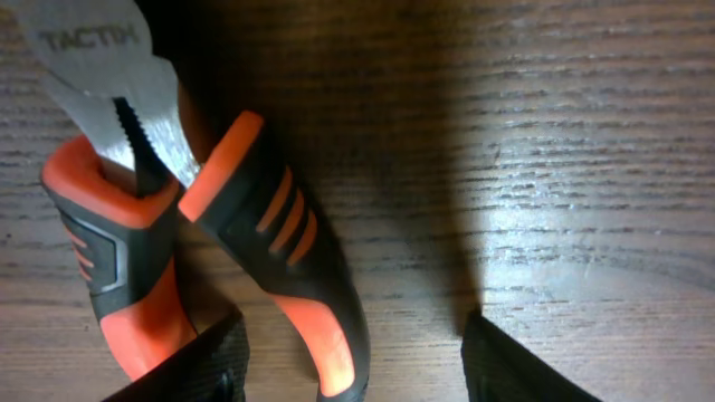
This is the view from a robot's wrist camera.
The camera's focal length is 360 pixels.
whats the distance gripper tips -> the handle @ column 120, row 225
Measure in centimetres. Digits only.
6.1
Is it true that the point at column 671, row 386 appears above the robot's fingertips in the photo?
no
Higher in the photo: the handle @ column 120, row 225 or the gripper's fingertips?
the handle @ column 120, row 225
